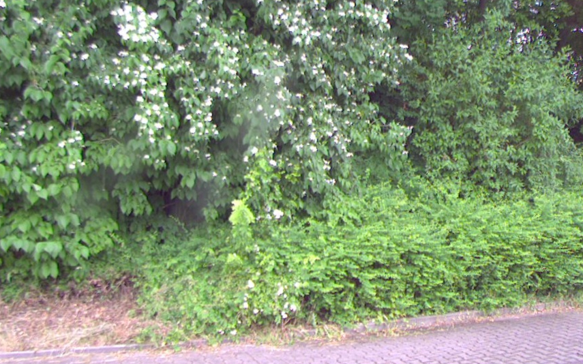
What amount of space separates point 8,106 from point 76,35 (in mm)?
922

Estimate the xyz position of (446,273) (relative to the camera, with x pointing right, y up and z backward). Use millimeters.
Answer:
(1781, -1007, -7652)

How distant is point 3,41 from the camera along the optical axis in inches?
247

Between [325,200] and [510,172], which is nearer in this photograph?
[325,200]

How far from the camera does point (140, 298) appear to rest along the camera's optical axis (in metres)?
6.67

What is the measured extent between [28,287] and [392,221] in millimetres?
3890

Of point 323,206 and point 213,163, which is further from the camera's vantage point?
point 323,206

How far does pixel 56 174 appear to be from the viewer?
636 centimetres

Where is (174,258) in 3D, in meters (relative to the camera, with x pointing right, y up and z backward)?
(-1.20, -0.76, -7.03)

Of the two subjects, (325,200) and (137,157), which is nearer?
(137,157)

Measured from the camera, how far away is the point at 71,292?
22.5 feet

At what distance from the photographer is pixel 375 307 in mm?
7628

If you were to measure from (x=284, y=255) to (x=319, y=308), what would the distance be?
80cm

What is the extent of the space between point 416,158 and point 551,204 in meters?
2.29

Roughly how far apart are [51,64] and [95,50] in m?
1.06

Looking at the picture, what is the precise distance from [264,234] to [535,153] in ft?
13.8

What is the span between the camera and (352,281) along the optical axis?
714 centimetres

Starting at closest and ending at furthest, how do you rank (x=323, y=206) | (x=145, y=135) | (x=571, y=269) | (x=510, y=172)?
(x=145, y=135)
(x=323, y=206)
(x=571, y=269)
(x=510, y=172)

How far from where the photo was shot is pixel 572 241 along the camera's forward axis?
8.63m

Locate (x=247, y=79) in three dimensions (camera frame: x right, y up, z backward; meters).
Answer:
(-0.46, 1.04, -7.21)

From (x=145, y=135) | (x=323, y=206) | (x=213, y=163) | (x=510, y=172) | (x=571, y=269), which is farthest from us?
(x=510, y=172)

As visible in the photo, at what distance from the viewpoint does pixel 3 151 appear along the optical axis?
243 inches

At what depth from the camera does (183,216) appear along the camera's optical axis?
849 cm
